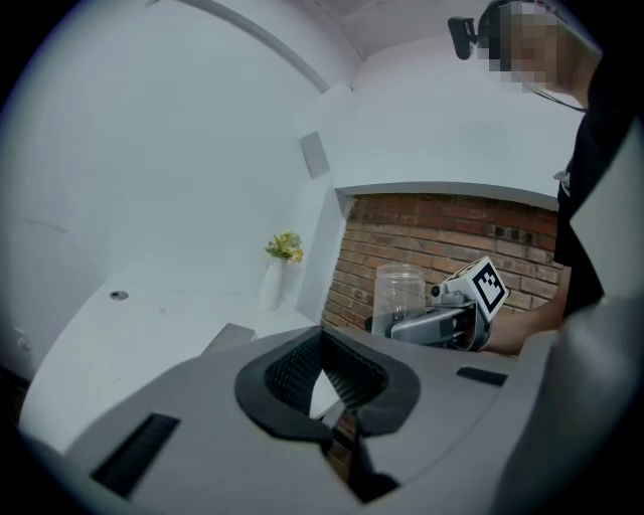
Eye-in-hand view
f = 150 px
The distance between the lens and the spot at pixel (252,200) is 62.5 centimetres.
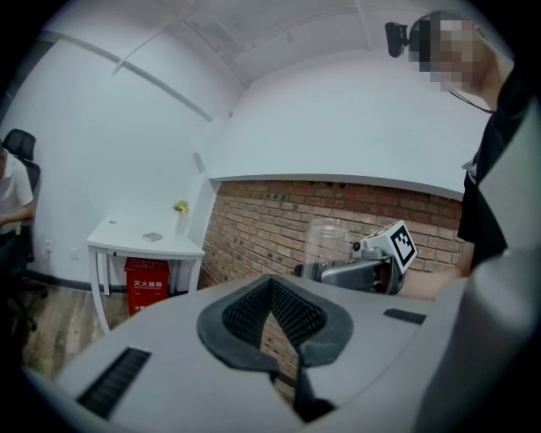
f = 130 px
The distance between the lens and the spot at pixel (162,138) is 91.4 centimetres.
